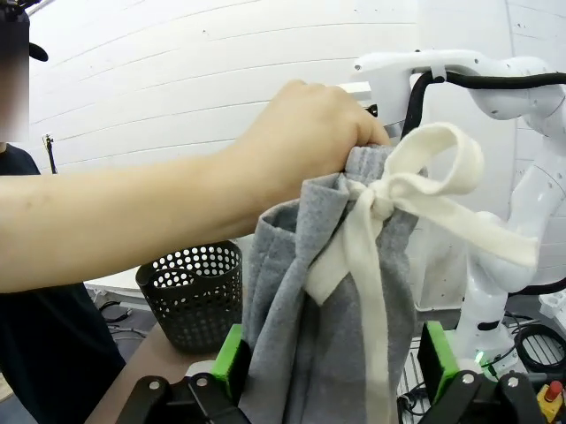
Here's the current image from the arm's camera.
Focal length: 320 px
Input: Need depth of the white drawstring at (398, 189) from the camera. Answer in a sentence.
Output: The depth of the white drawstring at (398, 189) is 0.4ft.
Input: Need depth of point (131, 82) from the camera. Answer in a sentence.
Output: Measured from the camera, point (131, 82) is 5.8ft away.
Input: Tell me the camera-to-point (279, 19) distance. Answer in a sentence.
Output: Point (279, 19) has a depth from the camera of 5.1ft.
